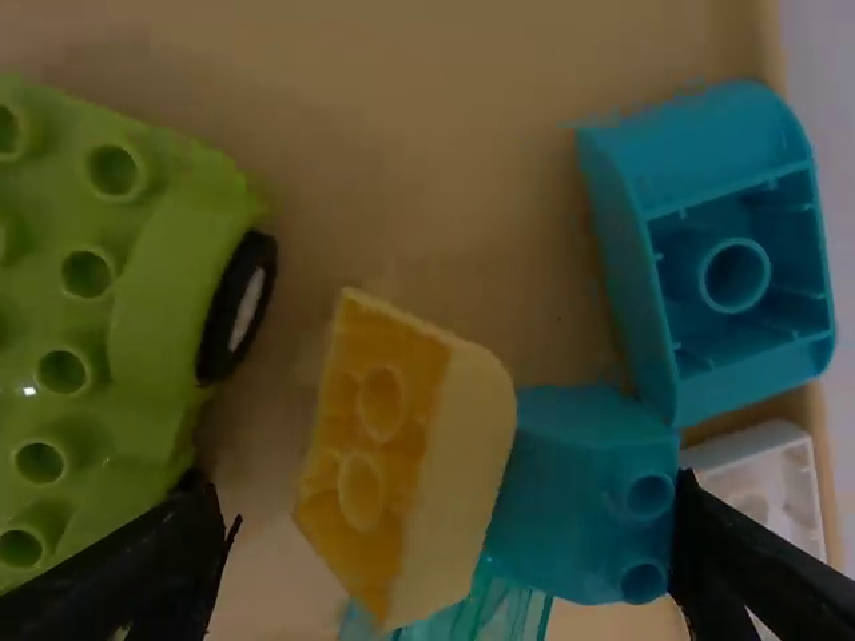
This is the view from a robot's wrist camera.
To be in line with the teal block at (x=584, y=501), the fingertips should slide 25 millimetres to the right.
